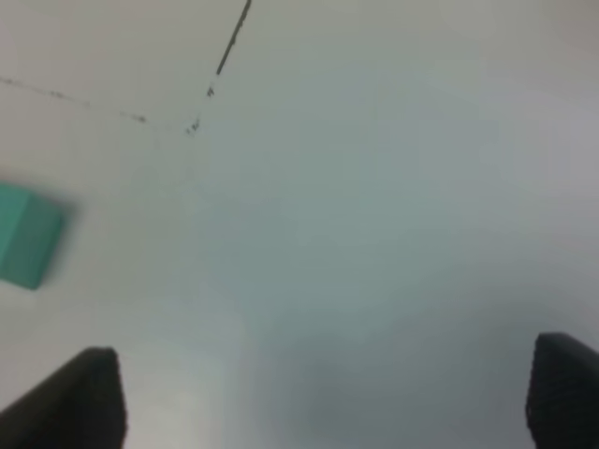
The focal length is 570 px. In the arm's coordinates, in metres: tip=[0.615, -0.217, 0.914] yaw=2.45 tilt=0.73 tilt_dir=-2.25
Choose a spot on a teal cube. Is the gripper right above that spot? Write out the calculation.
Teal cube: pixel (30, 219)
Spot straight below the gripper: (298, 396)
Gap right in the image ≈ -0.116 m
Gap up in the image ≈ 0.073 m
Image right, in the arm's axes = (cos(yaw), sin(yaw)) = (cos(2.45), sin(2.45)) = (-0.770, 0.638)
Image up, in the arm's axes = (-sin(yaw), cos(yaw)) = (-0.638, -0.770)
Move = gap right · image right + gap up · image up = -0.116 · (-0.770, 0.638) + 0.073 · (-0.638, -0.770) = (0.043, -0.130) m
New position = tip + move = (0.615, -0.217) + (0.043, -0.130) = (0.658, -0.347) m
Length of the move = √(0.043² + (-0.130)²) = 0.137 m
Lined up (within 0.02 m)? 0.137 ≥ 0.02, so no
